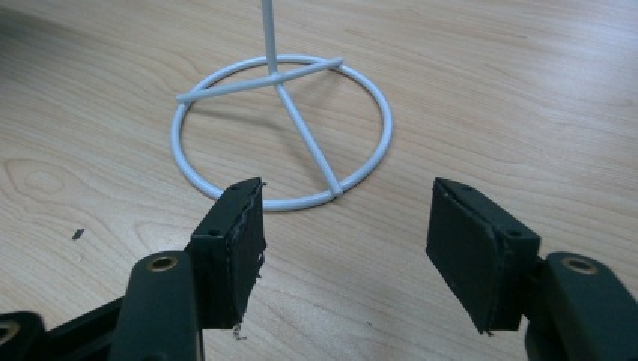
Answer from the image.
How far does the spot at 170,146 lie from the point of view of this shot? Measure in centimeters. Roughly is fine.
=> 19 centimeters
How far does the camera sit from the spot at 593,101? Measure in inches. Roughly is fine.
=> 8 inches
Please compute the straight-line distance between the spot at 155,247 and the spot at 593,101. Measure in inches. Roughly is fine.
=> 11 inches
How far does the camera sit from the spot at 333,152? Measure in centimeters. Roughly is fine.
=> 19 centimeters
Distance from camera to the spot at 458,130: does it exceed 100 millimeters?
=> yep
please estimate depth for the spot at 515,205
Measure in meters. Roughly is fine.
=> 0.16 meters
